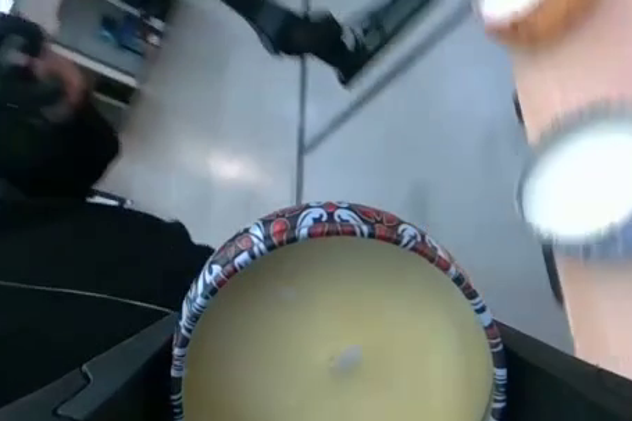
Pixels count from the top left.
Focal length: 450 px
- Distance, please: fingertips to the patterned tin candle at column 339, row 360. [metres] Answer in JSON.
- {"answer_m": 0.019}
